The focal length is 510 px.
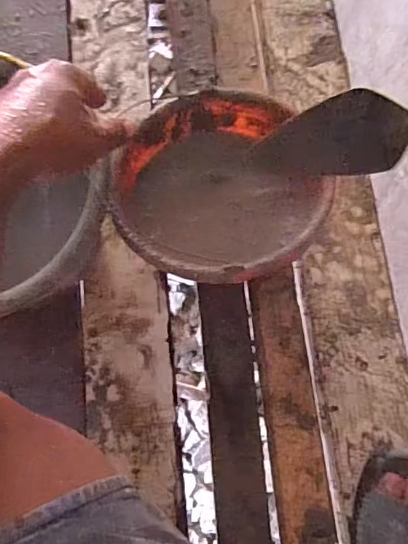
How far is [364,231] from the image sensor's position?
717 millimetres

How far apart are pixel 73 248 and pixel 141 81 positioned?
0.37 meters

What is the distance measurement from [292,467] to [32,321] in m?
0.37

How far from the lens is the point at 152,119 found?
0.61 meters

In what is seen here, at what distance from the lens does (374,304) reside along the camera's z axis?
69.3cm

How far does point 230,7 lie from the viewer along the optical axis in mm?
834

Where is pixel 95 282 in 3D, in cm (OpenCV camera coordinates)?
(-14.4, 1.5, 67.6)

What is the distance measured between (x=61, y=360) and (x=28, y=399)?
0.06m

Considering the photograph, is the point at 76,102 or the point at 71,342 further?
the point at 71,342

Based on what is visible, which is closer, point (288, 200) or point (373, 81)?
point (288, 200)

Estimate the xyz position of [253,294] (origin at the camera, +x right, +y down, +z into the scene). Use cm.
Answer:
(6.9, 3.2, 70.6)

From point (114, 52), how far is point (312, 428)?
0.62m

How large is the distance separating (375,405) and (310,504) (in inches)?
5.93

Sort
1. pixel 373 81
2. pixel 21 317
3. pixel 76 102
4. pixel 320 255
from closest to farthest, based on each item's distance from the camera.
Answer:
pixel 76 102, pixel 21 317, pixel 320 255, pixel 373 81

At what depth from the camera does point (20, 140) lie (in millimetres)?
313

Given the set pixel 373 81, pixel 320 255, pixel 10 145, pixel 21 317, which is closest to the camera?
pixel 10 145

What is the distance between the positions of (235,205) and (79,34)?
396mm

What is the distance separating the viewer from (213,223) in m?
0.63

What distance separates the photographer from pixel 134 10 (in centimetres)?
79.8

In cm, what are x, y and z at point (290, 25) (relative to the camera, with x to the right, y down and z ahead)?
(13.7, -39.0, 81.2)

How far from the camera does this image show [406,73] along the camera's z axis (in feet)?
4.89

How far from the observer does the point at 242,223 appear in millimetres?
633

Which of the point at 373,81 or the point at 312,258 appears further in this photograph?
the point at 373,81
